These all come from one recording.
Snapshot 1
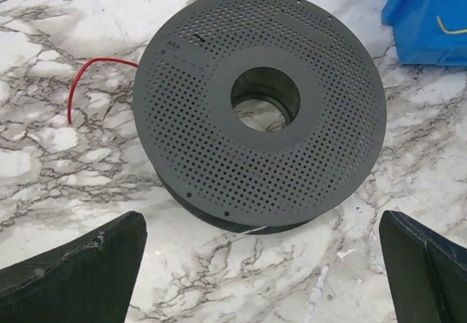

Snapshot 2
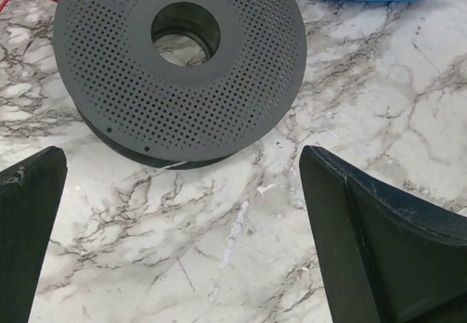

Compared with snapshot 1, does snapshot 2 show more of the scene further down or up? Down
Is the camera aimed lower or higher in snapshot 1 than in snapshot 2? Higher
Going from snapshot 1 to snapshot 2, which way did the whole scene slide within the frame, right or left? Left
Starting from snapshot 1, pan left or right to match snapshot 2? Right
